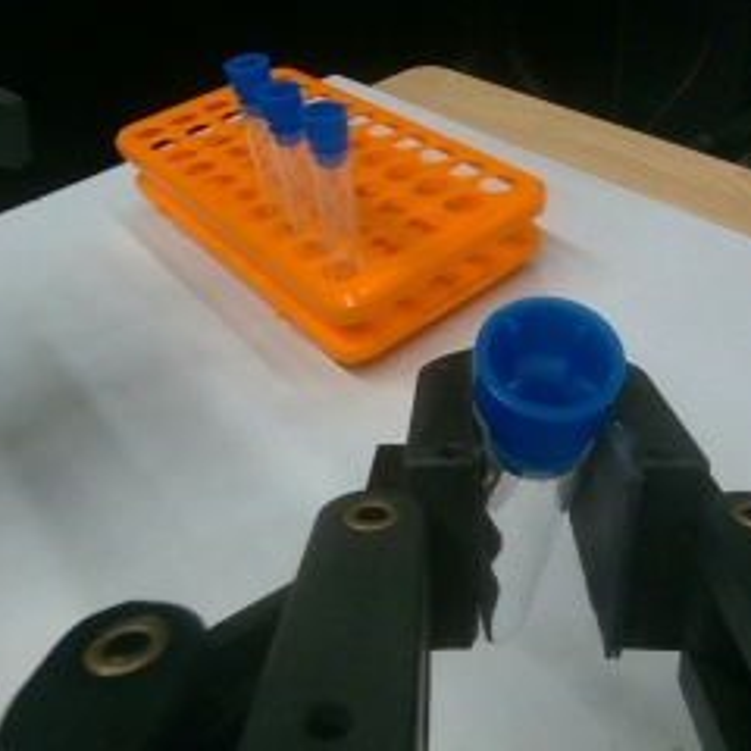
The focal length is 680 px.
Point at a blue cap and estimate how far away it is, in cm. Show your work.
Location: (549, 377)
Edge pixels: (550, 298), (550, 477)
Size in the image = 477 − 298 = 179 px
Physical size ≈ 2.3 cm
Distance from the camera = focal length × physical size ÷ size in the image = 680 × 2.3 ÷ 179 = 8.7 cm
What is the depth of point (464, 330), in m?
0.32
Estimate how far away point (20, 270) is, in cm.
38.8
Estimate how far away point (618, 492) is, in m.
0.08
